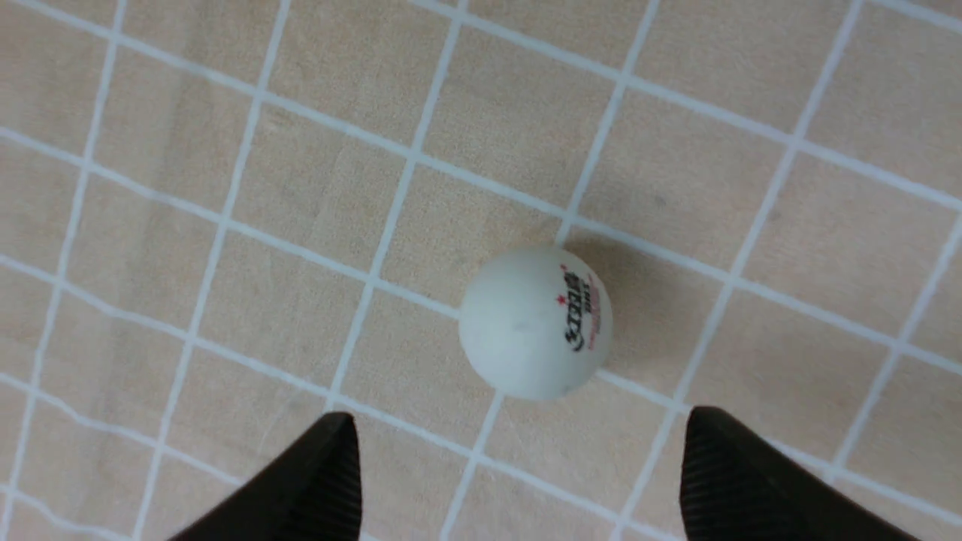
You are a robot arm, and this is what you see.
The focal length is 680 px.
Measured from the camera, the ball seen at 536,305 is 6 inches away.
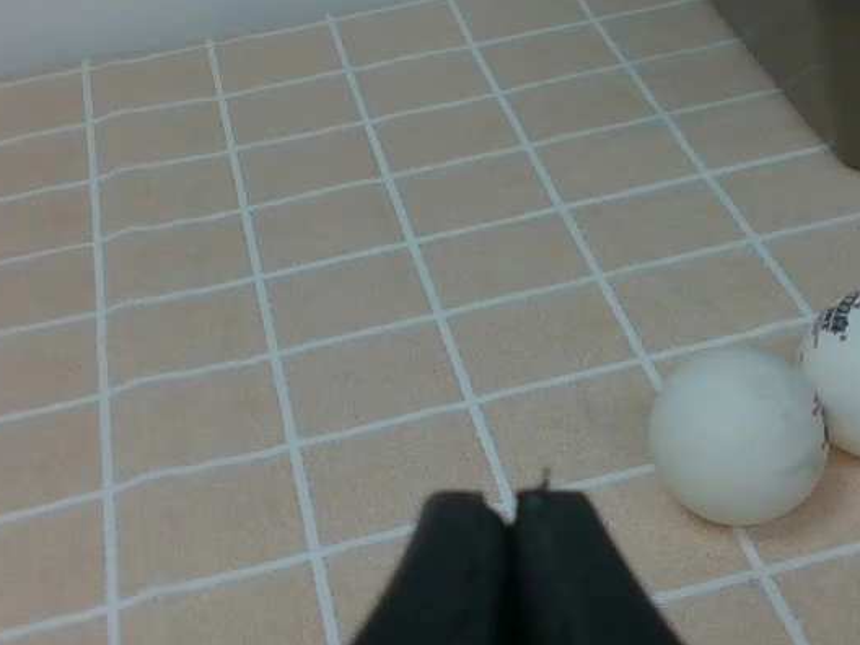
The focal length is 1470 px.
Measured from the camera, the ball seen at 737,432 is 12 inches away.
